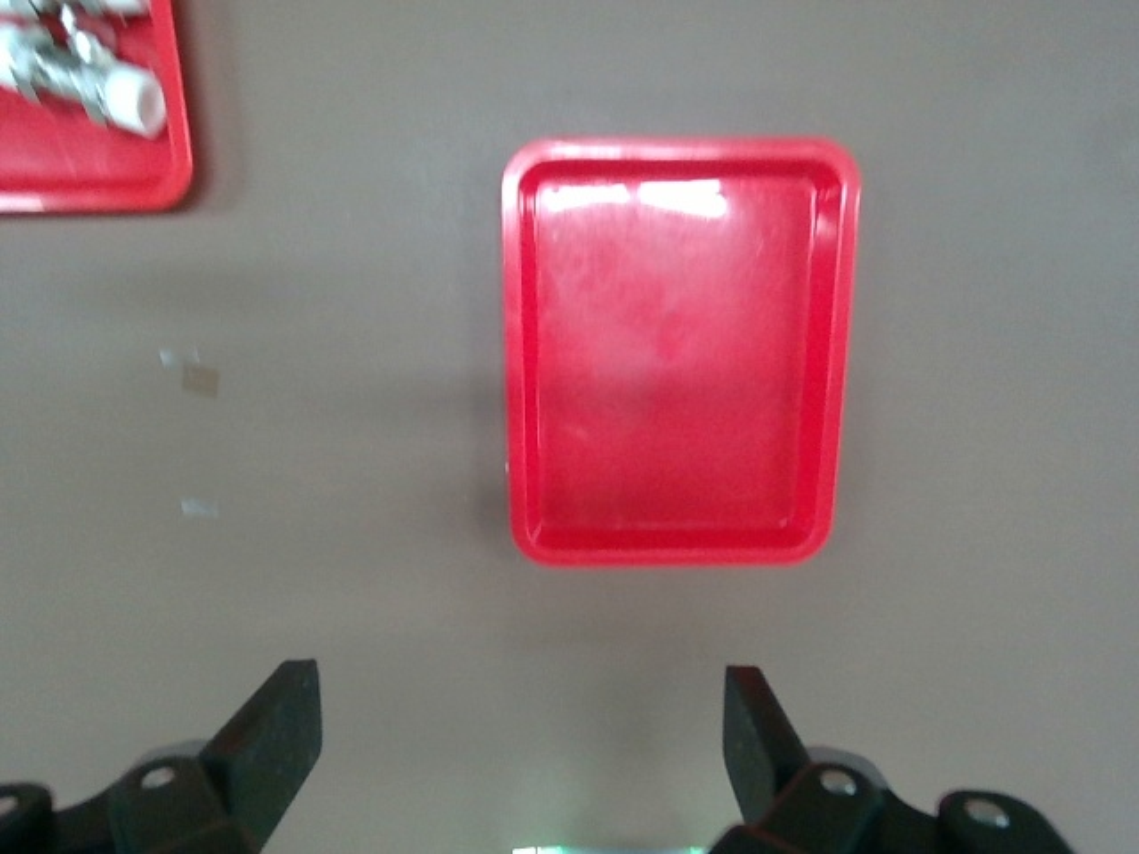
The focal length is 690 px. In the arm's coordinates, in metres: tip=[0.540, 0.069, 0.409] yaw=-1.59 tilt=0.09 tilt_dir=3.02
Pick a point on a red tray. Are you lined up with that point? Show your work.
Red tray: at (678, 271)
Going straight down, the gripper lands at: (560, 398)
Error right in the image ≈ 0.096 m
Error up in the image ≈ 0.101 m
Image right, in the arm's axes = (cos(yaw), sin(yaw)) = (cos(-1.59), sin(-1.59)) = (-0.019, -1.000)
Image up, in the arm's axes = (-sin(yaw), cos(yaw)) = (1.000, -0.019)
Move = error right × image right + error up × image up = 0.096 × (-0.019, -1.000) + 0.101 × (1.000, -0.019) = (0.099, -0.098) m
Goal = tip + move = (0.540, 0.069) + (0.099, -0.098) = (0.639, -0.029) m
Length of the move = √(0.099² + (-0.098)²) = 0.139 m
Lined up (within 0.02 m)? 0.139 ≥ 0.02, so no
